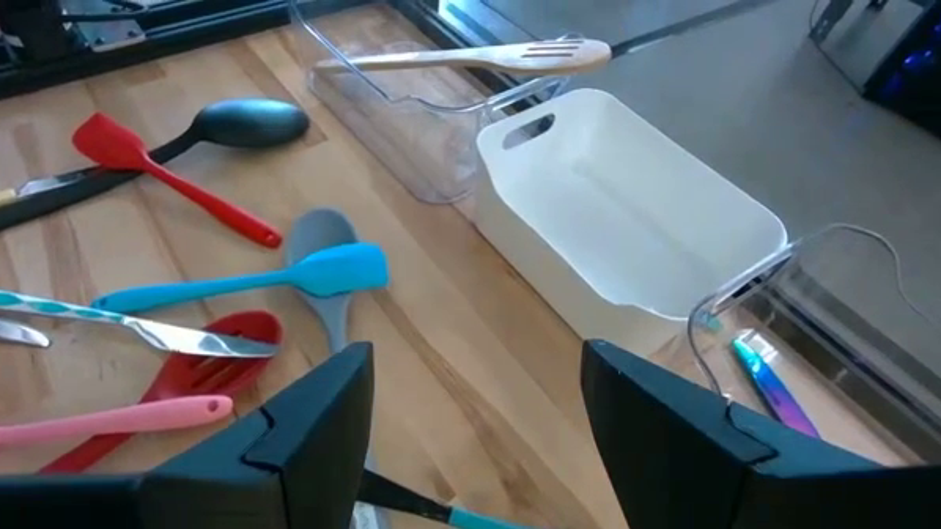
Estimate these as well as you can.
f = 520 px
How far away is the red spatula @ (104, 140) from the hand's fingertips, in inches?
17.4 in.
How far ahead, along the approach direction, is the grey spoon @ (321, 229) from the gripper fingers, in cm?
27.8 cm.
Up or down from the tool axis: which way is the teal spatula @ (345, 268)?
Down.
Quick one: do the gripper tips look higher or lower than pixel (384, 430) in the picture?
Higher.
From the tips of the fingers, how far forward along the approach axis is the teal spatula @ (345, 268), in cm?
24.0 cm.
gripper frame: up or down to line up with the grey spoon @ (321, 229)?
Down.
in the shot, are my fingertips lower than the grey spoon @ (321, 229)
Yes.
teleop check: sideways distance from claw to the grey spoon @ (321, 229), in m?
Left by 0.099 m.
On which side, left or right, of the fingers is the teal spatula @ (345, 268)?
Left.
